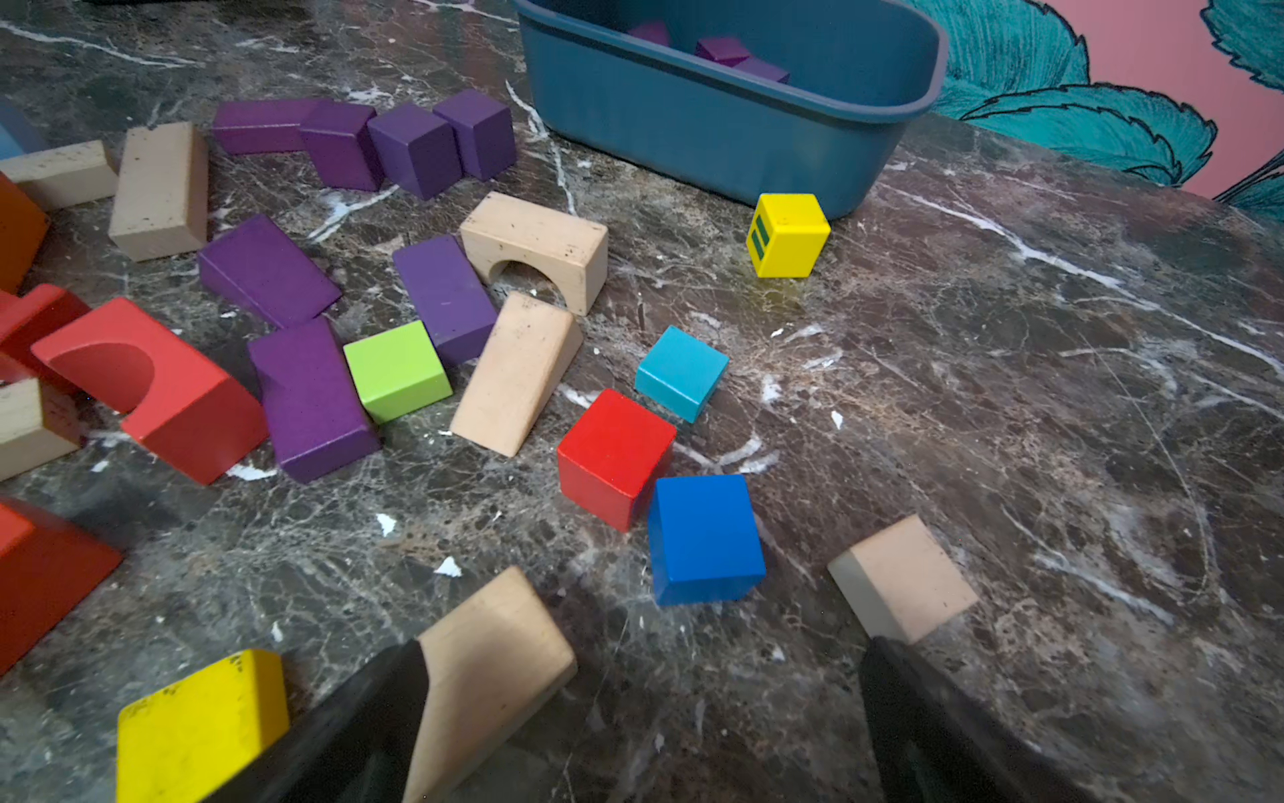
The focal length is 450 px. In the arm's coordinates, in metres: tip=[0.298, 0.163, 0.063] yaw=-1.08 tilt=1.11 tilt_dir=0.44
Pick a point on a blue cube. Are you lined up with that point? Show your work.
Blue cube: pixel (705, 537)
Spot straight below the gripper: (621, 701)
Error right in the picture ≈ 0.022 m
Error up in the picture ≈ 0.036 m
Picture right, in the arm's axes = (cos(yaw), sin(yaw)) = (cos(-1.08), sin(-1.08)) = (0.471, -0.882)
Picture up, in the arm's axes = (-sin(yaw), cos(yaw)) = (0.882, 0.471)
Move = error right × picture right + error up × picture up = 0.022 × (0.471, -0.882) + 0.036 × (0.882, 0.471) = (0.042, -0.002) m
Goal = tip + move = (0.298, 0.163) + (0.042, -0.002) = (0.340, 0.161) m
Length of the move = √(0.042² + (-0.002)²) = 0.042 m
Lined up (within 0.02 m)? 0.042 ≥ 0.02, so no
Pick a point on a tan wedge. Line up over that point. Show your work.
Tan wedge: pixel (485, 652)
Spot straight below the gripper: (621, 701)
Error right in the picture ≈ -0.037 m
Error up in the picture ≈ 0.006 m
Picture right, in the arm's axes = (cos(yaw), sin(yaw)) = (cos(-1.08), sin(-1.08)) = (0.471, -0.882)
Picture up, in the arm's axes = (-sin(yaw), cos(yaw)) = (0.882, 0.471)
Move = error right × picture right + error up × picture up = -0.037 × (0.471, -0.882) + 0.006 × (0.882, 0.471) = (-0.012, 0.035) m
Goal = tip + move = (0.298, 0.163) + (-0.012, 0.035) = (0.286, 0.198) m
Length of the move = √((-0.012)² + 0.035²) = 0.037 m
Lined up already (within 0.02 m)? 0.037 ≥ 0.02, so no
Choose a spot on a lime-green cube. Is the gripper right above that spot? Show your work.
Lime-green cube: pixel (395, 367)
Spot straight below the gripper: (621, 701)
Error right in the picture ≈ -0.092 m
Error up in the picture ≈ 0.100 m
Picture right, in the arm's axes = (cos(yaw), sin(yaw)) = (cos(-1.08), sin(-1.08)) = (0.471, -0.882)
Picture up, in the arm's axes = (-sin(yaw), cos(yaw)) = (0.882, 0.471)
Move = error right × picture right + error up × picture up = -0.092 × (0.471, -0.882) + 0.100 × (0.882, 0.471) = (0.045, 0.128) m
Goal = tip + move = (0.298, 0.163) + (0.045, 0.128) = (0.343, 0.291) m
Length of the move = √(0.045² + 0.128²) = 0.136 m
Lined up (within 0.02 m)? 0.136 ≥ 0.02, so no
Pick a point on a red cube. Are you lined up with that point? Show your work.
Red cube: pixel (612, 454)
Spot straight below the gripper: (621, 701)
Error right in the picture ≈ -0.008 m
Error up in the picture ≈ 0.060 m
Picture right, in the arm's axes = (cos(yaw), sin(yaw)) = (cos(-1.08), sin(-1.08)) = (0.471, -0.882)
Picture up, in the arm's axes = (-sin(yaw), cos(yaw)) = (0.882, 0.471)
Move = error right × picture right + error up × picture up = -0.008 × (0.471, -0.882) + 0.060 × (0.882, 0.471) = (0.049, 0.035) m
Goal = tip + move = (0.298, 0.163) + (0.049, 0.035) = (0.347, 0.198) m
Length of the move = √(0.049² + 0.035²) = 0.060 m
Lined up (within 0.02 m)? 0.060 ≥ 0.02, so no
